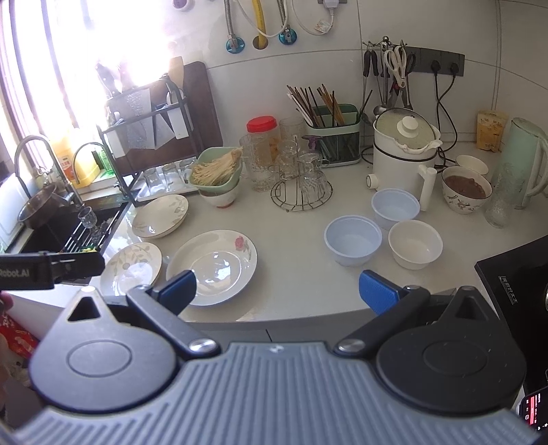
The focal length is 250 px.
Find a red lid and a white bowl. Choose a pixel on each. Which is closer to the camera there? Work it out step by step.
Red lid: pixel (259, 124), depth ≈ 71.2 cm
White bowl: pixel (352, 237), depth ≈ 54.0 cm
Comparison: 54.0 < 71.2
Closer: white bowl
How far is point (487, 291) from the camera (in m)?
0.363
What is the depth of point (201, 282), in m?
0.500
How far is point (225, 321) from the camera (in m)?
0.427
